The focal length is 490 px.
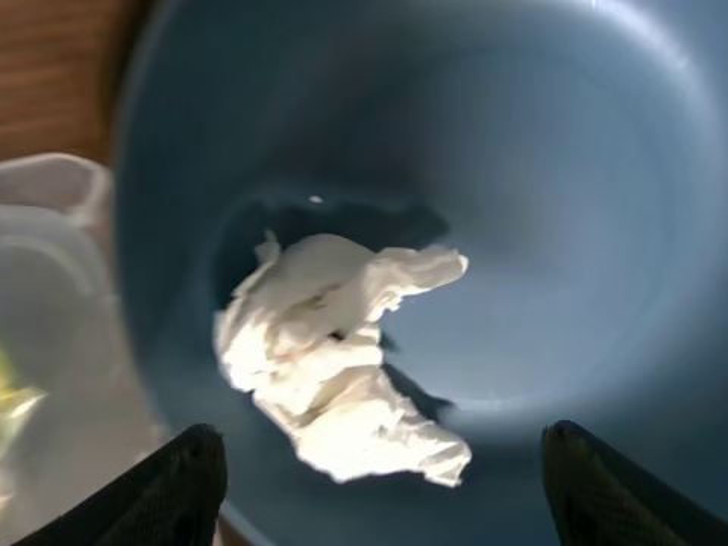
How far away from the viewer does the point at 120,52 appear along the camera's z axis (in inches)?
6.00

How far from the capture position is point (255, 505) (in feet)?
0.406

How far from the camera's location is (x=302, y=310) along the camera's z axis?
132mm

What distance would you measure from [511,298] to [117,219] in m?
0.118

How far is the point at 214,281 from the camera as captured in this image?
13.9 centimetres

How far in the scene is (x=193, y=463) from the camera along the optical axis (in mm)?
89

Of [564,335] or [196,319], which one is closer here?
[196,319]

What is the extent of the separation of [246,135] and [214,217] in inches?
0.96

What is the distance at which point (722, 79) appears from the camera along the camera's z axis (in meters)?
0.139

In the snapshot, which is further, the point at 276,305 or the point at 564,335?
the point at 564,335

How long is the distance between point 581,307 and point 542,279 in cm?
1.7

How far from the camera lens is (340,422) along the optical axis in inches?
5.22

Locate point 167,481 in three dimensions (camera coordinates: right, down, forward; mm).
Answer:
(-31, 33, 79)

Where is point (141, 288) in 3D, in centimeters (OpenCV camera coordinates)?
(-5.2, 0.4, 11.7)

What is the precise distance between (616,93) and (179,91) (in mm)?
130

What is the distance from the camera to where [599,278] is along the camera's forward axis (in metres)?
0.163
